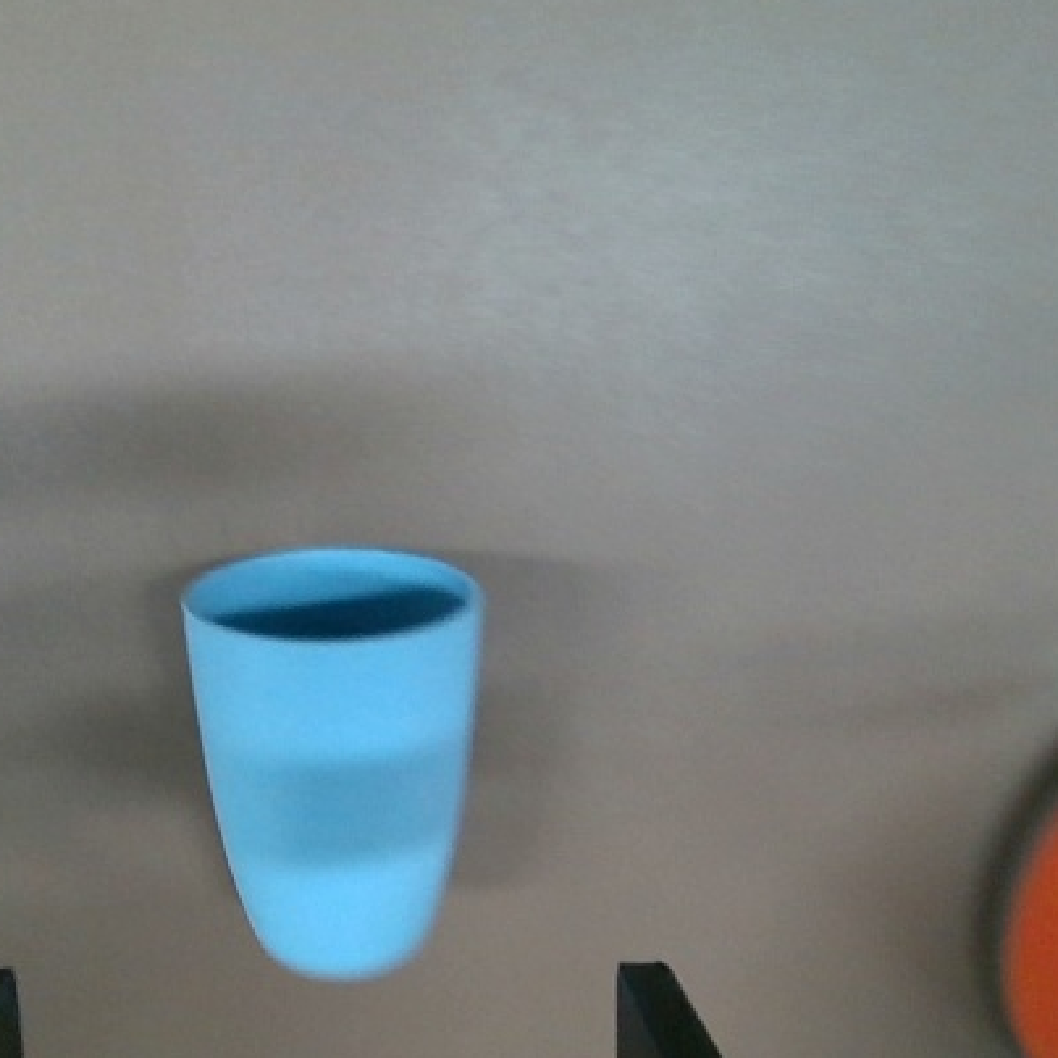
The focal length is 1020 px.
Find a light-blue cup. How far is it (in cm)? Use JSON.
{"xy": [332, 657], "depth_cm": 22.5}
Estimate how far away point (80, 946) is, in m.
0.300
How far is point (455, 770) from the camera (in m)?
0.254
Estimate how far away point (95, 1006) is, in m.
0.306
